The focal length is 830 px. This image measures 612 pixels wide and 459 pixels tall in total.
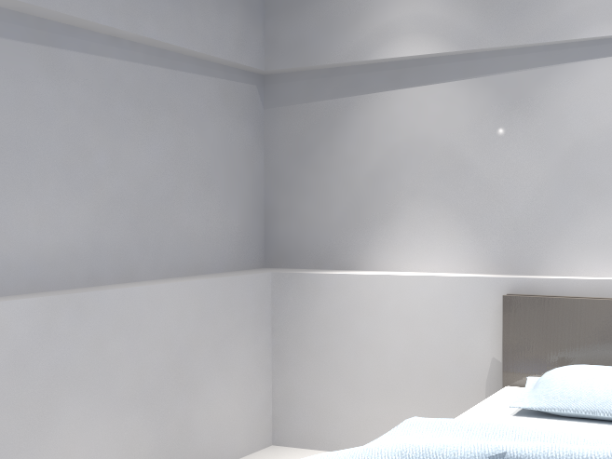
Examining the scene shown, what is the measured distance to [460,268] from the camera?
13.5 feet

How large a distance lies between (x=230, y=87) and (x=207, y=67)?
0.71ft

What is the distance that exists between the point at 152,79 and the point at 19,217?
100 centimetres

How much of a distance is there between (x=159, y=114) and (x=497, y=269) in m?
1.79

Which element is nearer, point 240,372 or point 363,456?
point 363,456

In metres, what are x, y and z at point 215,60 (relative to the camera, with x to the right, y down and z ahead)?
(-0.47, -0.87, 4.25)

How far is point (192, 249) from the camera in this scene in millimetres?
4148

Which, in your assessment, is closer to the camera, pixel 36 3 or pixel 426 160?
pixel 36 3

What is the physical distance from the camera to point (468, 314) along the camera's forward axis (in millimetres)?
3932

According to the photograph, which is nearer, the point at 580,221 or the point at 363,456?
the point at 363,456

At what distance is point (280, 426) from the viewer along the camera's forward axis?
171 inches

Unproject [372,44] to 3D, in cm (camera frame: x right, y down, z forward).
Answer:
(34, -96, 423)

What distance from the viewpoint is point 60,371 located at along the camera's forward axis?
3.22 metres

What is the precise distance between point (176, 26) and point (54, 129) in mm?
842

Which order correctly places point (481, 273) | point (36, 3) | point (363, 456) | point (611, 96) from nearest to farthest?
point (363, 456) → point (36, 3) → point (611, 96) → point (481, 273)

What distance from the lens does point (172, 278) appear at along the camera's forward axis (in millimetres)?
3966

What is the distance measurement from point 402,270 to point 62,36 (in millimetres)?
2009

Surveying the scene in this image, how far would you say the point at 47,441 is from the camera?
318cm

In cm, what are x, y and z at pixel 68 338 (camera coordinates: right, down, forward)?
(-92, 42, 325)

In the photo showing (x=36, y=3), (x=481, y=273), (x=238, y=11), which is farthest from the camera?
(x=238, y=11)

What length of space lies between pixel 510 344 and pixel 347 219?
1131mm

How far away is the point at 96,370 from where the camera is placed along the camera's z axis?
3.37m

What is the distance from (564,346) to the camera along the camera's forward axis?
3638mm
